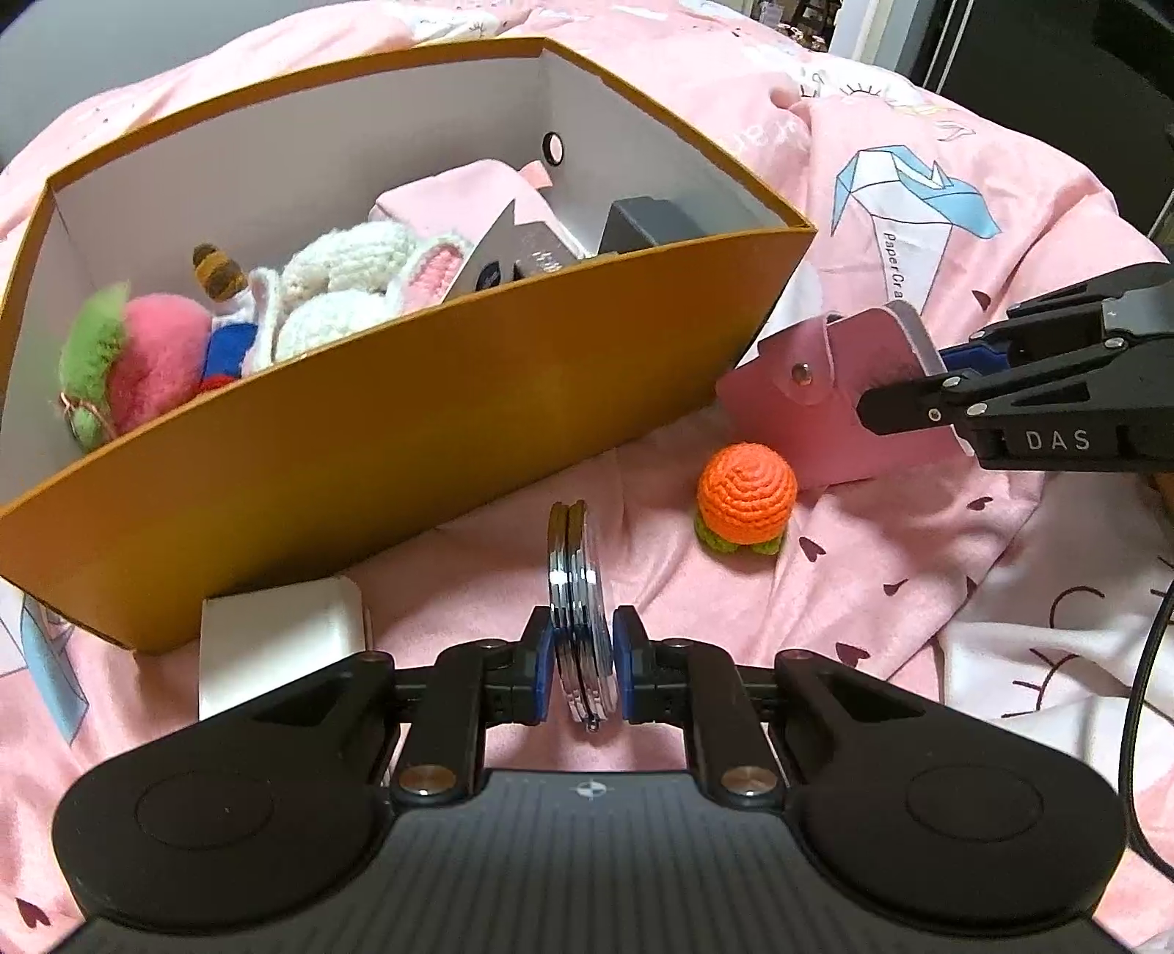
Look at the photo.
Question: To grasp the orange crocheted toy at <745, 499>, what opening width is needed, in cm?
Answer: 4.2 cm

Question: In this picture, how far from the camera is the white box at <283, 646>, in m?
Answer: 0.151 m

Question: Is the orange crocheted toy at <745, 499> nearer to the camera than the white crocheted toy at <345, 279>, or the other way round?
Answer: The white crocheted toy

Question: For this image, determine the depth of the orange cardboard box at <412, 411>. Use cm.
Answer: 14.6 cm

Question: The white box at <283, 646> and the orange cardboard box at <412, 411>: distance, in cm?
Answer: 8.7 cm

